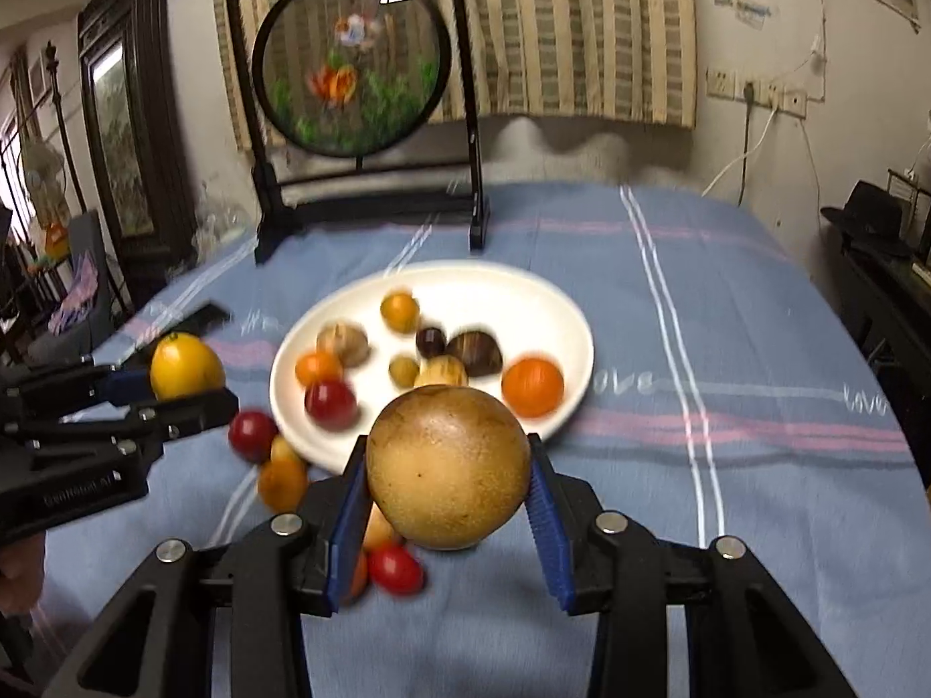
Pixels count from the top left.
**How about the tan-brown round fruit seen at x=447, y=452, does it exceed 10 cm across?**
no

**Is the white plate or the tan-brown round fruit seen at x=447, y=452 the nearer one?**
The closer one is the tan-brown round fruit.

